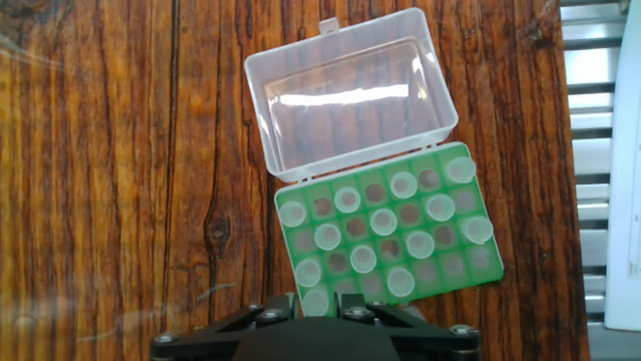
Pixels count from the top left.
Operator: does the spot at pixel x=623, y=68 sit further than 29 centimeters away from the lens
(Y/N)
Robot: Y.
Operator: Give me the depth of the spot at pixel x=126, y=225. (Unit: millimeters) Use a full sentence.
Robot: The estimated depth of the spot at pixel x=126, y=225 from the camera is 427 millimeters.
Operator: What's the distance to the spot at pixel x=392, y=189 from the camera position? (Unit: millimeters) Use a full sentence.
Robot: Along the camera's viewing axis, the spot at pixel x=392, y=189 is 265 millimeters out.
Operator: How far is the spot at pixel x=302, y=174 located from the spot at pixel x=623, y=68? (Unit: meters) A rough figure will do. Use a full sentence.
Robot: The distance from the spot at pixel x=302, y=174 to the spot at pixel x=623, y=68 is 0.31 meters.
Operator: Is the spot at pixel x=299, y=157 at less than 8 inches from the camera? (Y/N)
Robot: N.
